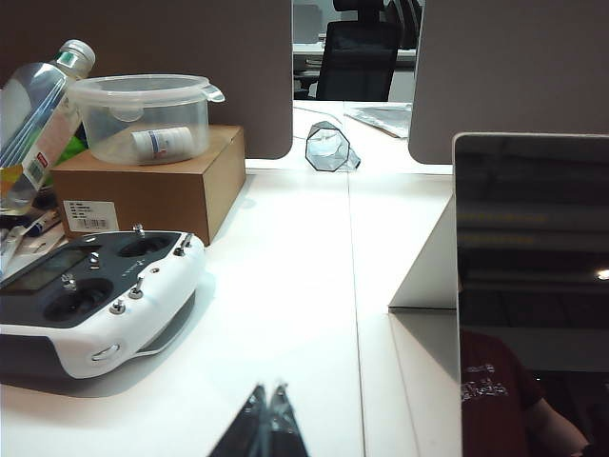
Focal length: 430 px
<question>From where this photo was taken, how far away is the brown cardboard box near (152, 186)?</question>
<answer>48.7 cm.</answer>
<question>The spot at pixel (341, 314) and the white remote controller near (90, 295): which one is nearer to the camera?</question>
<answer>The white remote controller near (90, 295).</answer>
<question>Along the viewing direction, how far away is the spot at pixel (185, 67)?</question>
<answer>66.2 cm.</answer>
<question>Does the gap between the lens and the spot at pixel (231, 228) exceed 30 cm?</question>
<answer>Yes.</answer>
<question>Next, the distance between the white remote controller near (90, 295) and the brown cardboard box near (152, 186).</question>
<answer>18.0 cm.</answer>
